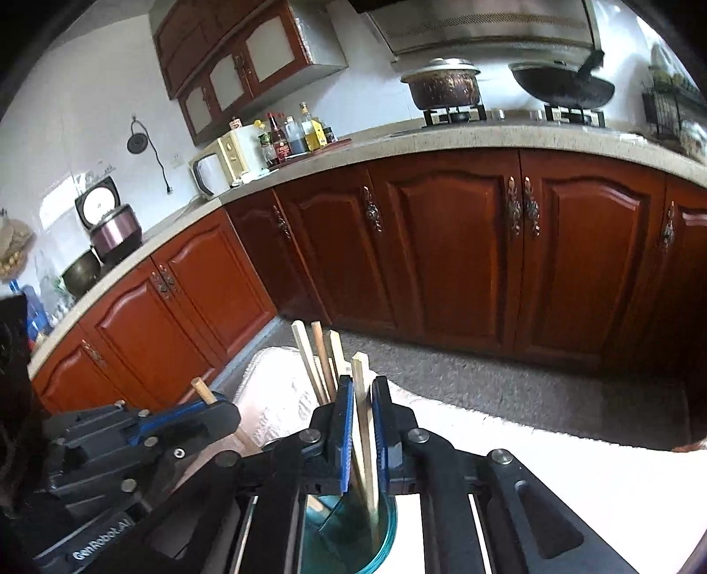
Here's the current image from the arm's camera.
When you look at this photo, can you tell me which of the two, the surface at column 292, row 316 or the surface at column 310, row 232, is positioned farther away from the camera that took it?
surface at column 292, row 316

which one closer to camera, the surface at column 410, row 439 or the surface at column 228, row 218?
surface at column 410, row 439

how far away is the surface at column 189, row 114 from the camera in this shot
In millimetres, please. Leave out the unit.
1133

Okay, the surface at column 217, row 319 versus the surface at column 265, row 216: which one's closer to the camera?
surface at column 265, row 216

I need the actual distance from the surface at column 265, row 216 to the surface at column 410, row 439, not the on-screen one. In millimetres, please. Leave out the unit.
1089

